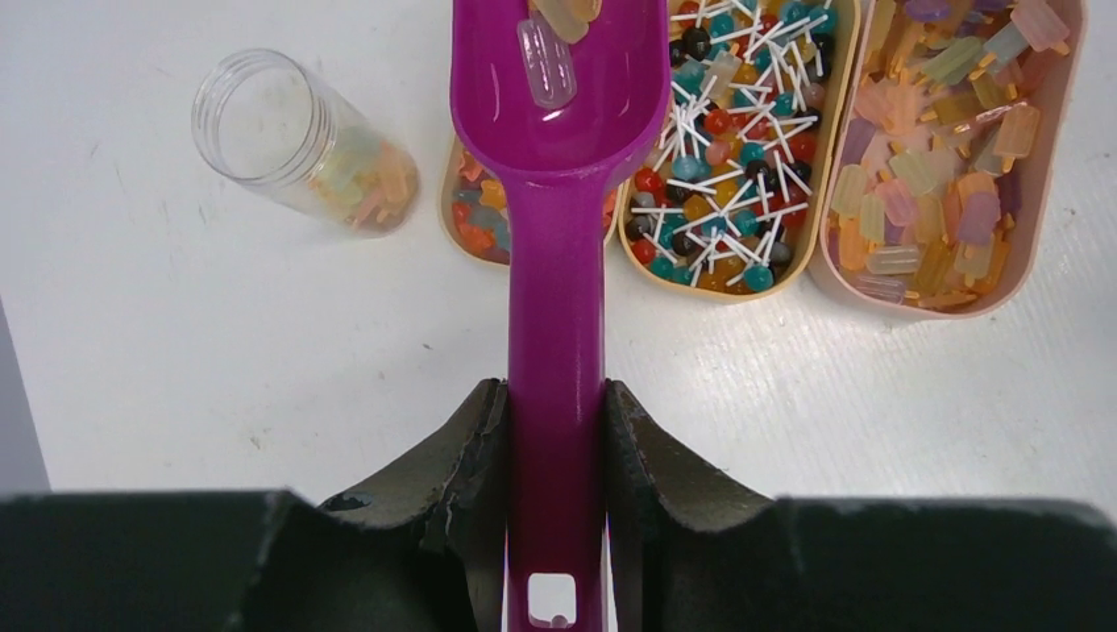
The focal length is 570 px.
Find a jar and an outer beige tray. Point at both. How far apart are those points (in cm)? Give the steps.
Jar: at (285, 138), depth ≈ 26.1 cm
Outer beige tray: at (1053, 95), depth ≈ 28.1 cm
Gap in the image plane ≈ 37.3 cm
Depth gap = 28.1 - 26.1 = 2.0 cm
Straight-line distance = sqrt(gap in the image plane^2 + depth gap^2) = sqrt(37.3^2 + 2.0^2) = 37.4 cm
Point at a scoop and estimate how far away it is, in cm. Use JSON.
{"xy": [560, 154], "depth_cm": 14.5}
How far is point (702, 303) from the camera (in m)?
0.339
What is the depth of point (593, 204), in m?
0.137
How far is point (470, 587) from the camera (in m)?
0.074
